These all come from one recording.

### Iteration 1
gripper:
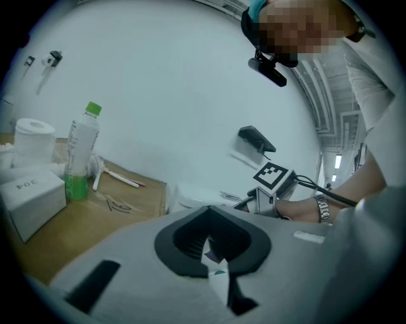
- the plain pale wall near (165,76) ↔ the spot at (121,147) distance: 40.0 centimeters

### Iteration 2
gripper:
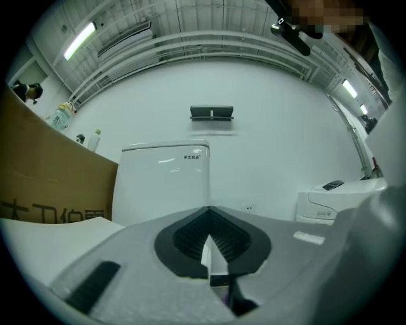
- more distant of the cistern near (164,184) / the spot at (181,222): the cistern near (164,184)
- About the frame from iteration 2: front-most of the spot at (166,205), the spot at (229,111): the spot at (166,205)
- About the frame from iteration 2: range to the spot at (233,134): 60.7 centimeters
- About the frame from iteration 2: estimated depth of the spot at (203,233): 9.2 centimeters
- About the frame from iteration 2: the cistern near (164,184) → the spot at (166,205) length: 6.2 centimeters
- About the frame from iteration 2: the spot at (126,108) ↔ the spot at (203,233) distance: 128.4 centimeters
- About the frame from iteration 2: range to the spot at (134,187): 26.2 centimeters
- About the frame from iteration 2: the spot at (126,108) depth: 79.0 centimeters
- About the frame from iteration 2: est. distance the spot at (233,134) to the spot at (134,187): 59.5 centimeters
